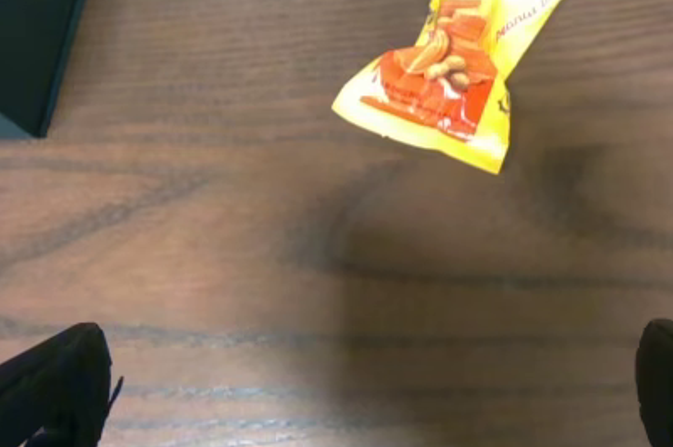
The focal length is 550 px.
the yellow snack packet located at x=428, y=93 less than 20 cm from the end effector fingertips yes
